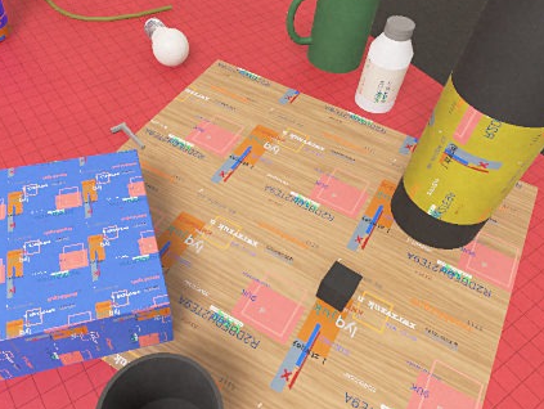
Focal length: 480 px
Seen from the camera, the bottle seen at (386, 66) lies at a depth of 550 mm.
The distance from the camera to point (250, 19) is 707 mm.
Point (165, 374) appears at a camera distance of 316 mm.
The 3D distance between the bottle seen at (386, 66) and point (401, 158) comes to 105 mm.
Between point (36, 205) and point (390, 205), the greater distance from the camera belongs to point (390, 205).
